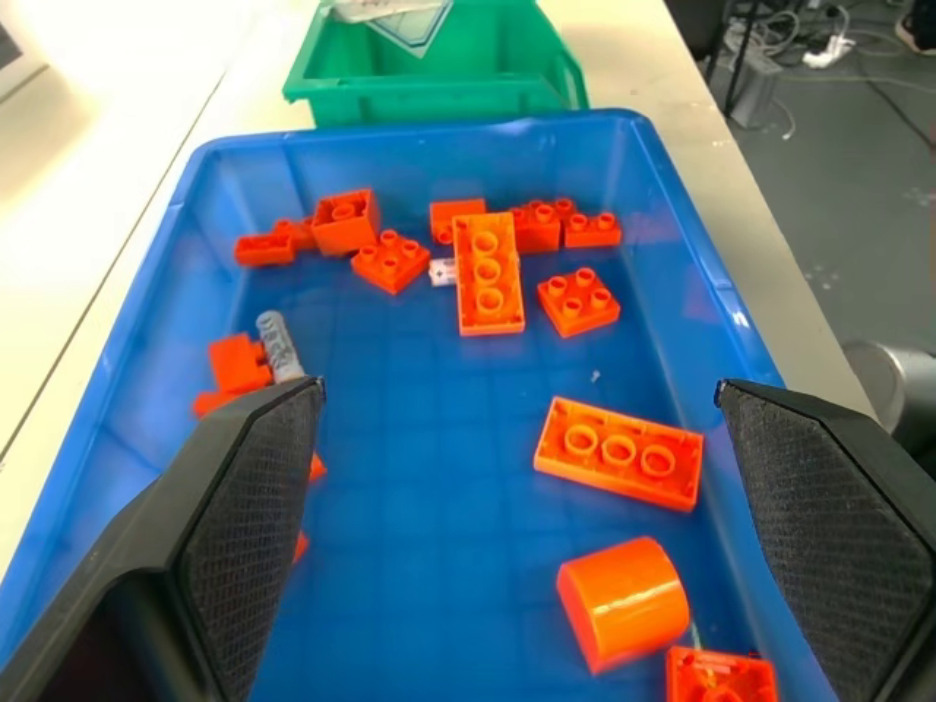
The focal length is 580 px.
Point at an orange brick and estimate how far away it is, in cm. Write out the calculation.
Location: (648, 461)
Opposite edges: (543, 434), (700, 475)
Size in pixels = sqrt((700 - 543)^2 + (475 - 434)^2) = 162 px
Actual size: about 5.9 cm
Depth = focal length * actual size / size in pixels = 580 * 5.9 / 162 = 21.1 cm
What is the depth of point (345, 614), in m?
0.197
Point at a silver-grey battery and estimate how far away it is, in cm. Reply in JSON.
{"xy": [271, 325], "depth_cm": 26.3}
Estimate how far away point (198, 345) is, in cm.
25.0
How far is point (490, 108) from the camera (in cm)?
30.1
